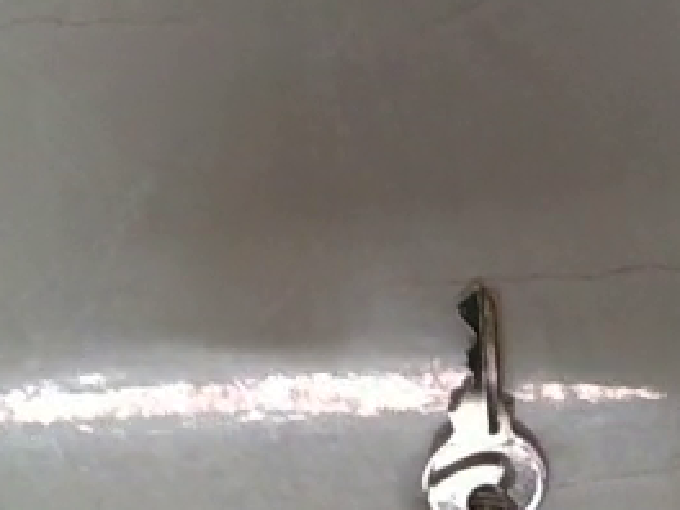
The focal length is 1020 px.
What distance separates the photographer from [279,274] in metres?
0.11

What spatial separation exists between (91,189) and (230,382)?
2.7 cm

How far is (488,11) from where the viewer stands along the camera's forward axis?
0.324 feet

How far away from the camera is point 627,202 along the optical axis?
103 millimetres

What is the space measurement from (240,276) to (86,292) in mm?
19

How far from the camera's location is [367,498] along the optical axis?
0.401ft

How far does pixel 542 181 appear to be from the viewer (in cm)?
10.4

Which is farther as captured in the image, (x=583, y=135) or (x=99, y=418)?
(x=99, y=418)

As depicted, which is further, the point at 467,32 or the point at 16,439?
the point at 16,439

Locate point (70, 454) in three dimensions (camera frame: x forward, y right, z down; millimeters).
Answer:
(127, -33, 24)

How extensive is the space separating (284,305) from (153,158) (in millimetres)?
22

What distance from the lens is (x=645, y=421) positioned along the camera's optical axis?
0.11m

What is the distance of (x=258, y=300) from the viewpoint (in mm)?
115

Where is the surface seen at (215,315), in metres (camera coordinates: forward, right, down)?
(0.117, -0.014, 0.007)

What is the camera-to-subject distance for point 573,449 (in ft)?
0.38

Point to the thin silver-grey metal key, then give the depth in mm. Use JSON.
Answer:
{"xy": [485, 410], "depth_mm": 115}

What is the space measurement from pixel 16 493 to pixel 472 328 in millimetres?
62

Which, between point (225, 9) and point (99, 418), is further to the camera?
point (99, 418)
